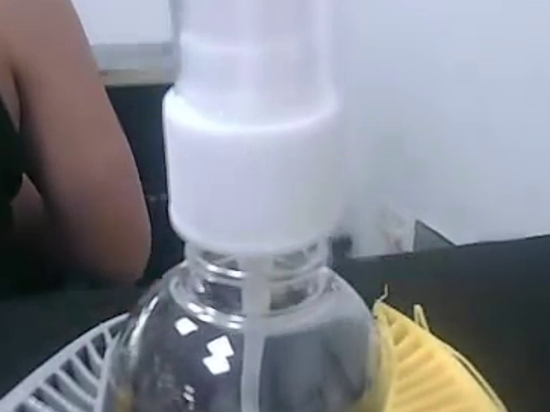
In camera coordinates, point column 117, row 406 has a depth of 10.2 centimetres.
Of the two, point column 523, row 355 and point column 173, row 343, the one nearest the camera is point column 173, row 343.
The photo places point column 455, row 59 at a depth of 122.5 centimetres.
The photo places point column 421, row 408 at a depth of 10.1 centimetres.
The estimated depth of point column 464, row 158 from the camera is 123.9 centimetres.
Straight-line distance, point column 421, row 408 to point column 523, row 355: 27.8 centimetres.
